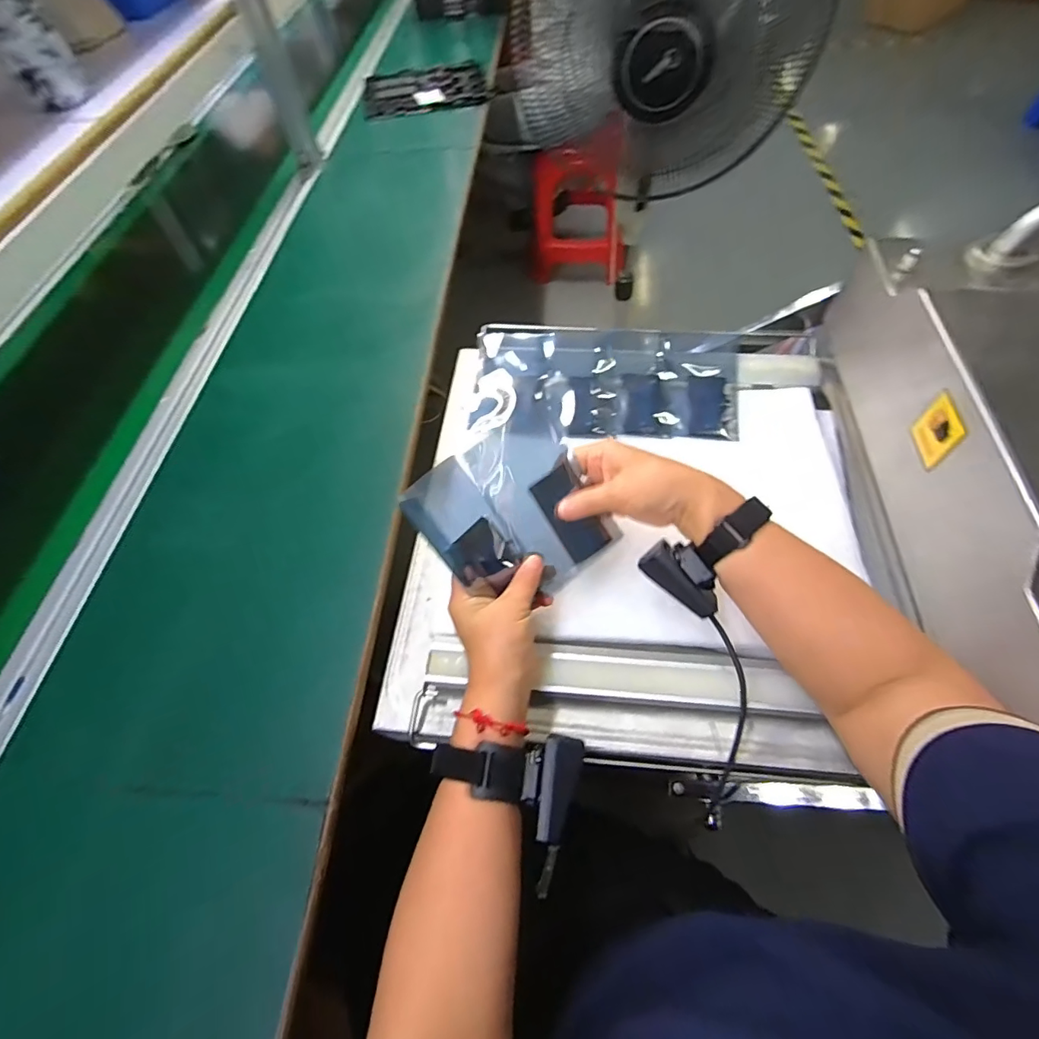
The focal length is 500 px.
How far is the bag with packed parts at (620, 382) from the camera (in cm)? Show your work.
Opposite edges: (477, 377), (737, 388)
Actual size ≈ 31.9 cm
Size in pixels = √((737 − 477)² + (388 − 377)²) = 260 px
Depth = focal length × actual size ÷ size in pixels = 500 × 31.9 ÷ 260 = 61.3 cm
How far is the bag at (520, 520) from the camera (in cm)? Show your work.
Opposite edges: (432, 550), (566, 445)
Actual size ≈ 14.7 cm
Size in pixels = √((566 − 432)² + (550 − 445)²) = 170 px
Depth = focal length × actual size ÷ size in pixels = 500 × 14.7 ÷ 170 = 43.2 cm
